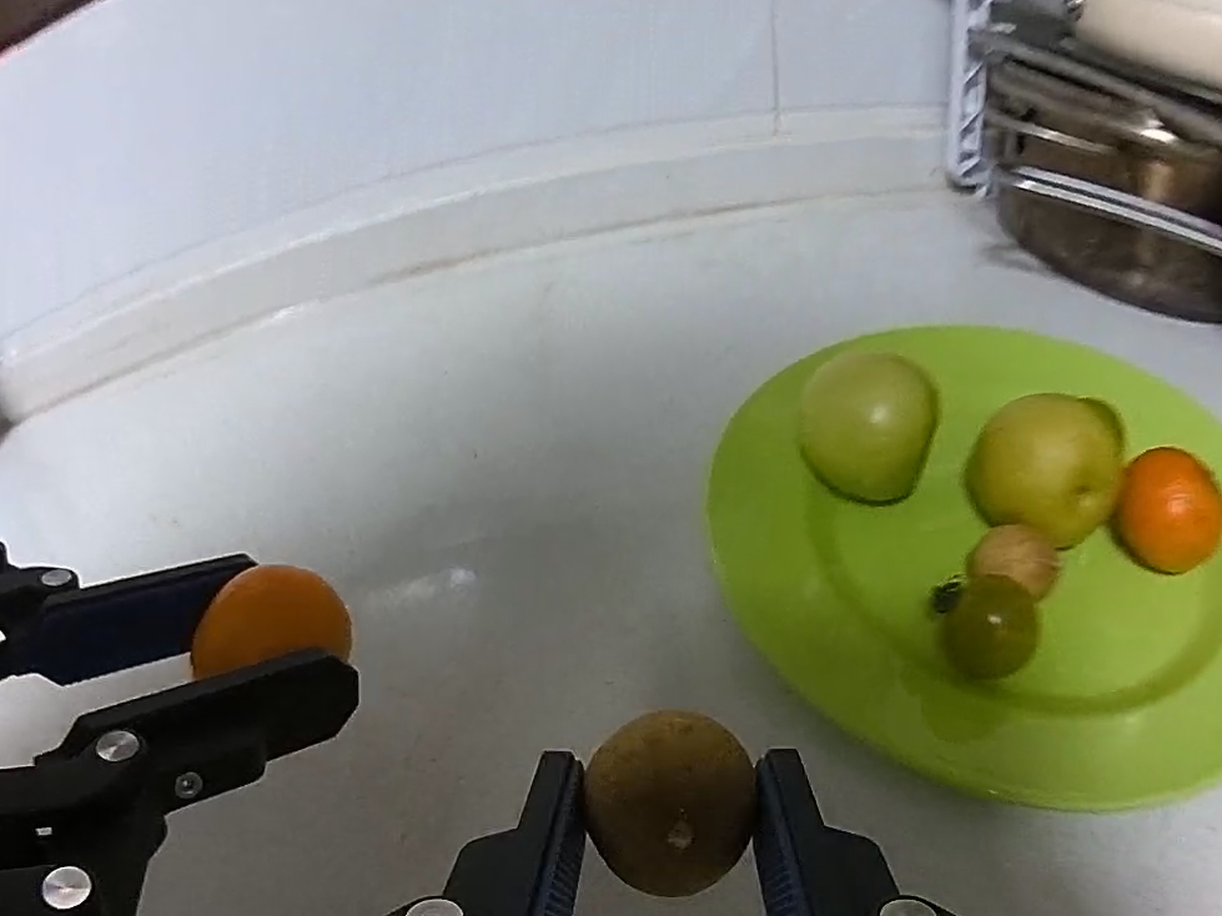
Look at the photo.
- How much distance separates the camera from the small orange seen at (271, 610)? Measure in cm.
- I'd say 12.7 cm.
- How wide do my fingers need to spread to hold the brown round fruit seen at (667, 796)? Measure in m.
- Just about 0.025 m.
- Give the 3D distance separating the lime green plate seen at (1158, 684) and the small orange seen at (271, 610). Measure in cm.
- The distance is about 22.9 cm.
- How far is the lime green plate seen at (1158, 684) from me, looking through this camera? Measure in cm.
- Approximately 19.3 cm.
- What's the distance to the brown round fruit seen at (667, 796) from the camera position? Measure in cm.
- Depth: 10.4 cm.
